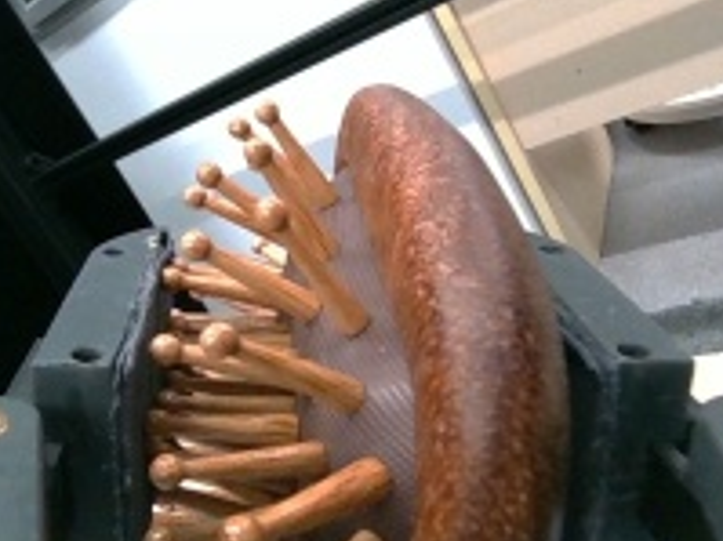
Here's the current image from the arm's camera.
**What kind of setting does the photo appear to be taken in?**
It appears to be an indoor room, with a grey floor visible in the background.

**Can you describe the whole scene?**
A brush with round-tipped wooden bristles and a speckled brown rim is held between the two dark jaws of a gripper. Behind it are a pale, light-coloured surface, a black bar and beige areas. A grey floor can be seen at the right.

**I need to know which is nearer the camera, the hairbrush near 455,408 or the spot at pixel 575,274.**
That's the hairbrush near 455,408.

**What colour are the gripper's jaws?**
The gripper's jaws are a dark grey-green.

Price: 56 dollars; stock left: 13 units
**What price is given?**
The price given is 56 dollars.

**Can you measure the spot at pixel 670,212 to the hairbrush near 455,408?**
Somewhere around 64.6 inches.

